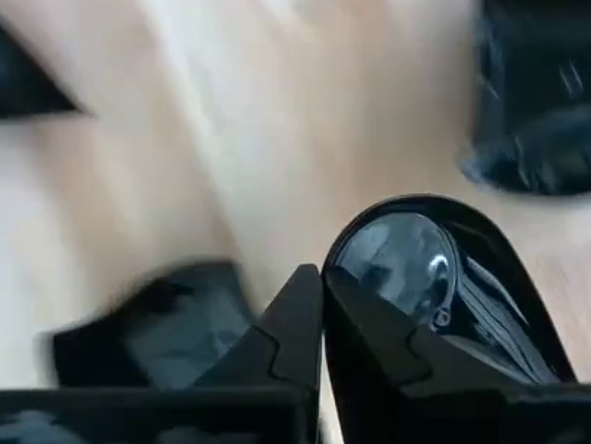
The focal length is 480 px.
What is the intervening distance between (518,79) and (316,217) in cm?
8.9

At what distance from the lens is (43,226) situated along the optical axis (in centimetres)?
20.7

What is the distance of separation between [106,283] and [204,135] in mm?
78

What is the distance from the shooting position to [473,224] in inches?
4.55

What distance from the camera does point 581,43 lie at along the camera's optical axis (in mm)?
165

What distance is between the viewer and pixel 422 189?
188 millimetres

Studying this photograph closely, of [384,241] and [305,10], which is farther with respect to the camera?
[305,10]

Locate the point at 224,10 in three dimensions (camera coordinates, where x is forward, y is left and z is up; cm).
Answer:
(18.7, 2.8, 8.5)

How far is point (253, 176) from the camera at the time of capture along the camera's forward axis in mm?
194

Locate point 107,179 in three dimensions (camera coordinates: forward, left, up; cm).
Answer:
(20.1, 8.1, 1.8)

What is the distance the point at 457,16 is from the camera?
0.585ft

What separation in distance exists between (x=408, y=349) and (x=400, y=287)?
1.72 inches

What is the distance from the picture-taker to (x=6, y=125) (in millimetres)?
203

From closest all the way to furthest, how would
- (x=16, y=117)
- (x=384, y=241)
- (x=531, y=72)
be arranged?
1. (x=384, y=241)
2. (x=531, y=72)
3. (x=16, y=117)

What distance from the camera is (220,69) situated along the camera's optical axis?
19.0cm

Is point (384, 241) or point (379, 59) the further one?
point (379, 59)

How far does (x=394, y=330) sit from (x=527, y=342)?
6.0 centimetres

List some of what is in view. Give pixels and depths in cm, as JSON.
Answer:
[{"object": "rounded black plate", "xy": [442, 279], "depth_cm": 11.3}]
